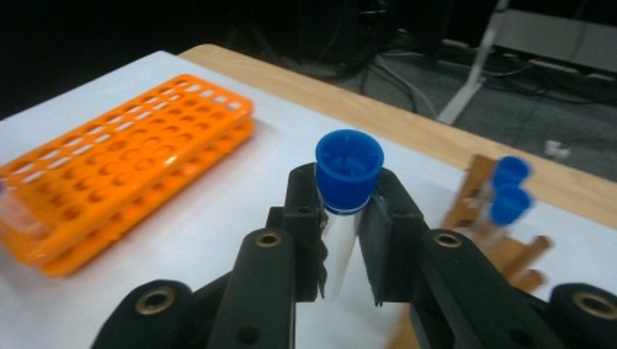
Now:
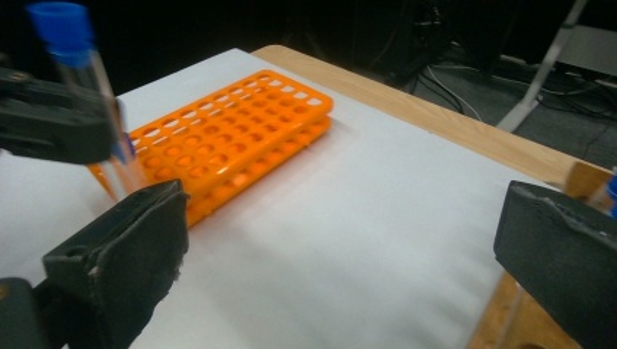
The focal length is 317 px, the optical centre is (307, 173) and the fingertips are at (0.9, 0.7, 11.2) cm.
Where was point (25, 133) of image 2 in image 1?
out of view
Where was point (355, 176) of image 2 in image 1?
[280, 180]
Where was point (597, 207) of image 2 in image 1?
[486, 201]
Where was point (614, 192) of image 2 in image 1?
[496, 187]
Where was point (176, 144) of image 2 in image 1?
[77, 165]
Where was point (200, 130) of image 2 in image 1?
[105, 146]
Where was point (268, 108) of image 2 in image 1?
[184, 116]
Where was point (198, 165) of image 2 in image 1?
[102, 186]
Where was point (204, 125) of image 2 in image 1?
[111, 141]
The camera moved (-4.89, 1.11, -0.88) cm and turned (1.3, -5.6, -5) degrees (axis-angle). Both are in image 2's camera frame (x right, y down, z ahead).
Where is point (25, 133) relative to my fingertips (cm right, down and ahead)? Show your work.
Match in image 1: out of view, so can't triangulate
Estimated depth ≈ 12.7 cm
Right of the camera = (x - centre x) × depth / focal length = (25 - 307) × 12.7 / 317 = -11.3 cm
Down from the camera = (y - centre y) × depth / focal length = (133 - 173) × 12.7 / 317 = -1.6 cm
Offset = (right, down, depth) - fingertips = (-11.3, -1.6, 12.7) - (0.9, 0.7, 11.2) = (-12.2, -2.3, 1.5) cm
Between the fingers? no
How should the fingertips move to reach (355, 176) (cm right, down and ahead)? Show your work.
Match in image 1: (280, 180)
Lens distortion: small
With the camera's turn undone = (280, 180) rotated by (-1.3, 5.6, 5) degrees = (310, 186)
Disparity in x = 310 - 355 = -45 px
Pixels from centre = 310 - 307 = 3 px
Depth = (focal length × move right - pixels from centre × move ahead) / disparity = (317 × (-4.89) - 3 × (-0.88)) / (-45) = (-1550.13 - (-2.64)) / (-45) = -1547.49 / (-45) = 34.4 cm
Right of the camera = (x - centre x) × depth / focal length = (355 - 307) × 34.4 / 317 = 5.2 cm
Down from the camera = (y - centre y) × depth / focal length = (176 - 173) × 34.4 / 317 = 0.3 cm
Offset = (right, down, depth) - fingertips = (5.2, 0.3, 34.4) - (0.9, 0.7, 11.2) = (4.3, -0.4, 23.2) cm
Between the fingers? no
